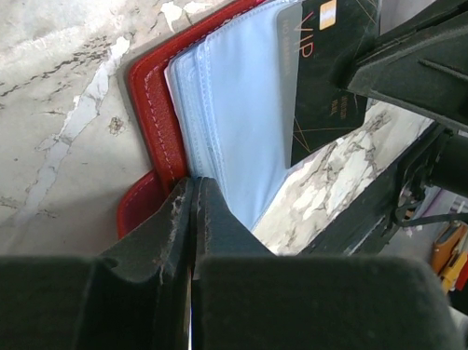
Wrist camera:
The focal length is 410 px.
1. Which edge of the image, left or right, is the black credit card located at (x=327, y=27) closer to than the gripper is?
Right.
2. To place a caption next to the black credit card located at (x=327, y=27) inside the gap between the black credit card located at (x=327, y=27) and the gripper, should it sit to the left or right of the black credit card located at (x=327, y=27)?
Left.
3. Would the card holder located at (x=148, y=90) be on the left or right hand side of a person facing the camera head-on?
Right.
